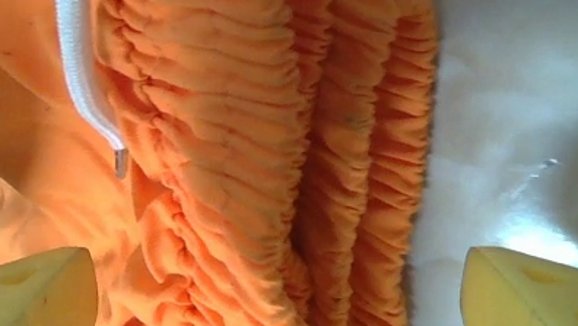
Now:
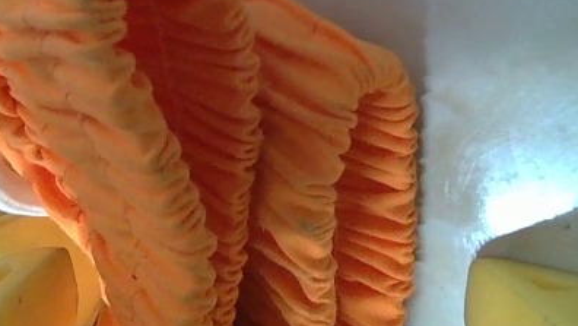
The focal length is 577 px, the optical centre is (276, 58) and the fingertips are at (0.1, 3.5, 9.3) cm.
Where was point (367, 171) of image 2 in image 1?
[391, 99]
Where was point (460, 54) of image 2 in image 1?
[472, 16]
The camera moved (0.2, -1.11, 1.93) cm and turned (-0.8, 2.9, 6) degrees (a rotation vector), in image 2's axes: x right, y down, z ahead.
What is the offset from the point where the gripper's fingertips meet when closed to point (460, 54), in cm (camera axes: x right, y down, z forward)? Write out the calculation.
Match in image 1: (472, 16)
Lens distortion: small
Without the rotation = (472, 16) rotated by (0.8, -2.9, -6) degrees = (434, -10)
Disparity in y = -10 - 54 = -64 px
Pixels from centre = -10 - 58 = -68 px
Depth = (focal length * move down - pixels from centre * move ahead) / disparity = (577 * (-1.11) - (-68) * 1.93) / (-64) = (-640.47 - (-131.24)) / (-64) = -509.23 / (-64) = 8.0 cm
Right of the camera = (x - centre x) * depth / focal length = (460 - 276) * 8.0 / 577 = 2.6 cm
Down from the camera = (y - centre y) * depth / focal length = (54 - 58) * 8.0 / 577 = -0.1 cm
Offset = (right, down, depth) - fingertips = (2.6, -0.1, 8.0) - (0.1, 3.5, 9.3) = (2.5, -3.6, -1.3) cm
Is that point where the fingertips would close? no
